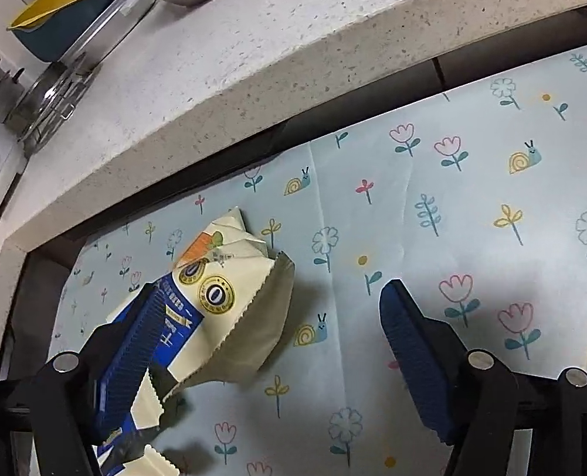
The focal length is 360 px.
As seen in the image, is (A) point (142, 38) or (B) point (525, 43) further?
(A) point (142, 38)

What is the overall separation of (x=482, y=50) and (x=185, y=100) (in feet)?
0.62

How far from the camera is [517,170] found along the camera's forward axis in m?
0.15

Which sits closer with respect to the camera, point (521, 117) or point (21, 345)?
point (521, 117)

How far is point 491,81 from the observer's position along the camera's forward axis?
17.6 cm

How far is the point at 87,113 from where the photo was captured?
371mm

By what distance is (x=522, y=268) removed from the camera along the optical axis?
13.1 cm

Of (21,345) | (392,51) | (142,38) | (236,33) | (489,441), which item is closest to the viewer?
(489,441)

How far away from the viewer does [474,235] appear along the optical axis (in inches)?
5.91

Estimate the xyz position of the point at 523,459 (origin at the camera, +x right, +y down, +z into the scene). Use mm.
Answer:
(86, 86, 97)

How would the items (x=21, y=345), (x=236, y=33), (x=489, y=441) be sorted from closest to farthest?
(x=489, y=441) < (x=236, y=33) < (x=21, y=345)

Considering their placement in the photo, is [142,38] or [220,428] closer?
[220,428]

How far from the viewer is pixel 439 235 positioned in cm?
16.0

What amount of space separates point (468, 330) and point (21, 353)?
0.47 m

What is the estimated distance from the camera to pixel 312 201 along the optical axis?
0.698ft

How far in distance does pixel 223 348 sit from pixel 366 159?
130mm

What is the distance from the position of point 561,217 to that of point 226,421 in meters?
0.19

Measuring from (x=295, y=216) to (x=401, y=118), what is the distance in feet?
0.29

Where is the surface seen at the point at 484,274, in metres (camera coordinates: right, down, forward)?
(0.082, 0.017, 0.140)

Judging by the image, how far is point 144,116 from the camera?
0.24m

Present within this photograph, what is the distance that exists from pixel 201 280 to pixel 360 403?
0.09m

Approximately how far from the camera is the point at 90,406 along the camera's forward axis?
66 millimetres

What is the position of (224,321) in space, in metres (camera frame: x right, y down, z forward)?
(-0.026, 0.033, 0.139)
